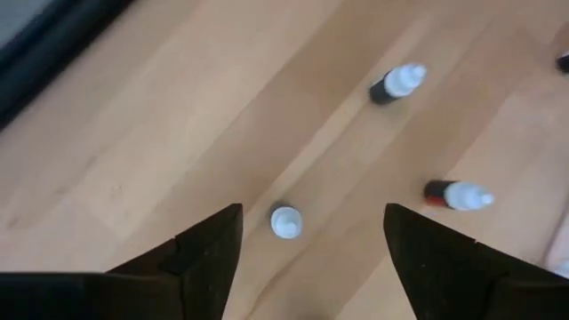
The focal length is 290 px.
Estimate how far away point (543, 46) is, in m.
0.233
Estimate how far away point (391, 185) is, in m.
0.211
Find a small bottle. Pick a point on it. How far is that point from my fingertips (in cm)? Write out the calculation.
Where the fingertips would meet: at (313, 214), depth ≈ 11.0 cm
Small bottle: at (402, 80), depth ≈ 17.9 cm
Ahead = object depth − fingertip depth = 17.9 − 11.0 = 6.9 cm
Right of the fingertips ≈ 6.2 cm
Down from the fingertips ≈ -7.1 cm
Total distance = √(ahead² + right² + down²) = √(6.9² + 6.2² + (-7.1)²) = 11.7 cm
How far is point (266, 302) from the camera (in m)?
0.195
